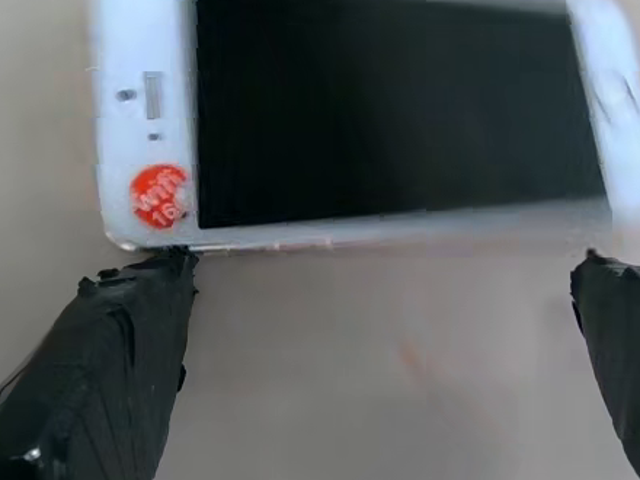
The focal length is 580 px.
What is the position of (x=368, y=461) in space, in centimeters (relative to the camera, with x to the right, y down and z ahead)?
(0.8, 3.7, 9.7)

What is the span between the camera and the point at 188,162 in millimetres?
100

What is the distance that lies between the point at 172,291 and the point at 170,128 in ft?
0.099

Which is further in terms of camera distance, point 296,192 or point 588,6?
point 588,6

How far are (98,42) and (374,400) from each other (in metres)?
0.080

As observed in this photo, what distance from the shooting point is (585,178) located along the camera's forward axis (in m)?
0.118

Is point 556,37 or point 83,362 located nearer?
point 83,362

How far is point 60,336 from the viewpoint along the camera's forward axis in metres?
0.067

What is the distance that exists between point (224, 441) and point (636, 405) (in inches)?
2.41

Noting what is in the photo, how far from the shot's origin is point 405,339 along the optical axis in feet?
0.336

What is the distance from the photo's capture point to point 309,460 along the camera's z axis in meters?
0.095

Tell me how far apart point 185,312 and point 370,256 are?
0.034 m

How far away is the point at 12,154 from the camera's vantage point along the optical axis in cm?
9.6

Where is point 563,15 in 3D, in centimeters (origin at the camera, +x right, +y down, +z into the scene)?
(5.5, -5.1, 12.7)

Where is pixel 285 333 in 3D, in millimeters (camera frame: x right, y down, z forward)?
(-6, 16, 99)

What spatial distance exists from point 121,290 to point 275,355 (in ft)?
0.101

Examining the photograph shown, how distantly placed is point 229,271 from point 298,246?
0.013 metres

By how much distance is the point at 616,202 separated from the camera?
12.0 centimetres

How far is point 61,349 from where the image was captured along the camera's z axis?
0.065m

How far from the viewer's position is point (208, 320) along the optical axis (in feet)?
0.316

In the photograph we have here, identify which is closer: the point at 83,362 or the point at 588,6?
the point at 83,362

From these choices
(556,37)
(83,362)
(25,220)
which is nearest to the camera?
(83,362)

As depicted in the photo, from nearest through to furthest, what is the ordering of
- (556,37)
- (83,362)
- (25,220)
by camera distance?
(83,362), (25,220), (556,37)
